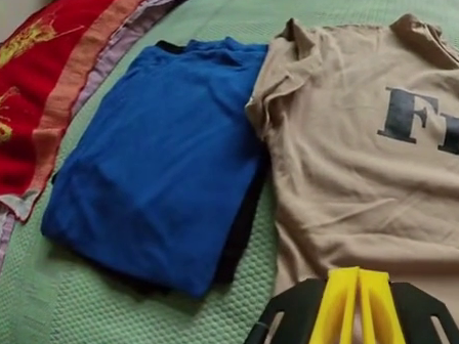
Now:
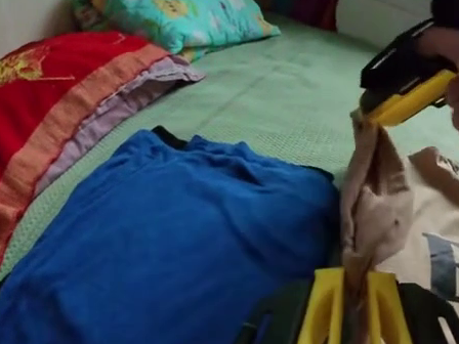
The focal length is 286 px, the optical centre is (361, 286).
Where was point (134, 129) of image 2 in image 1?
[142, 47]
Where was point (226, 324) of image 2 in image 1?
[208, 158]
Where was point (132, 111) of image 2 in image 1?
[139, 34]
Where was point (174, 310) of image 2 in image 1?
[175, 156]
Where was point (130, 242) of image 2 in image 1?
[145, 122]
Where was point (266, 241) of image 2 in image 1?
[240, 102]
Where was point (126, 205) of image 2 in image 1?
[141, 100]
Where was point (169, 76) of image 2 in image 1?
out of view
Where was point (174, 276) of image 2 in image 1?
[175, 136]
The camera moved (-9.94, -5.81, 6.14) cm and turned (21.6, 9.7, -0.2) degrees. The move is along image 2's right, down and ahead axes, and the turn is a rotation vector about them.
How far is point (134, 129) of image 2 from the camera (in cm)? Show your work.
In image 1: (142, 47)
Lens distortion: too large to triangulate
Depth by eye ≈ 28.8 cm
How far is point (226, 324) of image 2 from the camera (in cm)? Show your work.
In image 1: (208, 158)
Lens distortion: too large to triangulate
Depth by eye ≈ 18.0 cm
